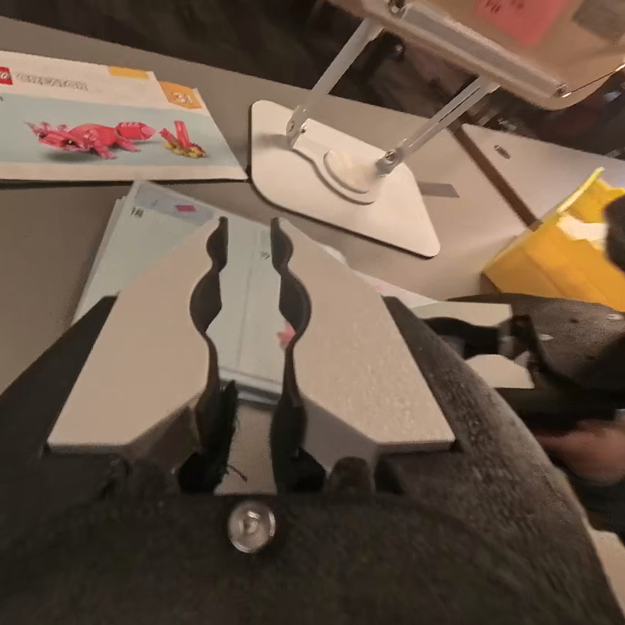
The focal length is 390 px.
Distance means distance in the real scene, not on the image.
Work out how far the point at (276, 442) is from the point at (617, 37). About 443 millimetres
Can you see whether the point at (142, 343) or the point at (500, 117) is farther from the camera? The point at (500, 117)
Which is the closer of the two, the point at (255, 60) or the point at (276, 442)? The point at (276, 442)
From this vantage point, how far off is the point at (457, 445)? About 72 millimetres
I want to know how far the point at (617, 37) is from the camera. About 356 millimetres
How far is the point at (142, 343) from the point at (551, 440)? About 261 millimetres
